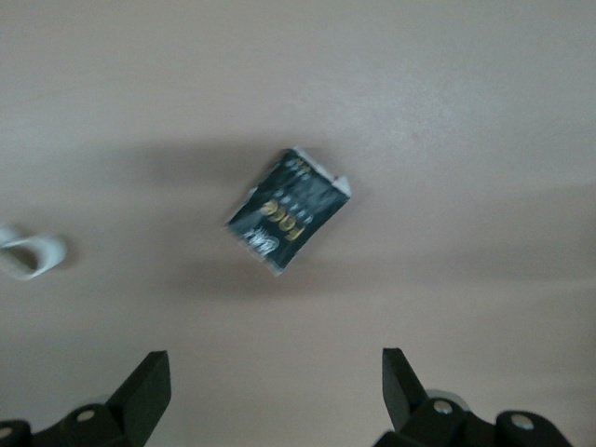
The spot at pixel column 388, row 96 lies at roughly 25.4 cm from the camera.
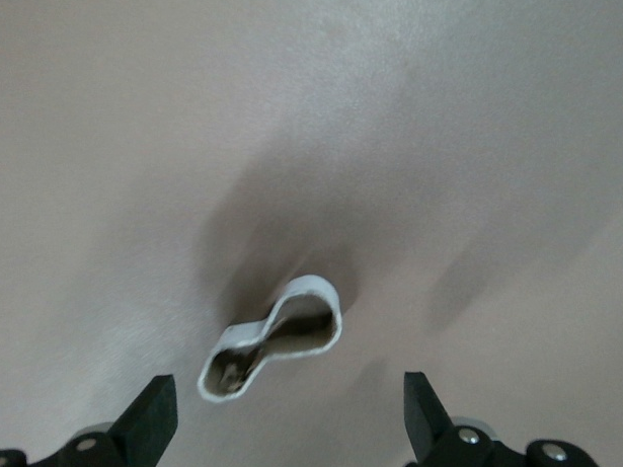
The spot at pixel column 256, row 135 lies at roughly 15.9 cm from the camera.
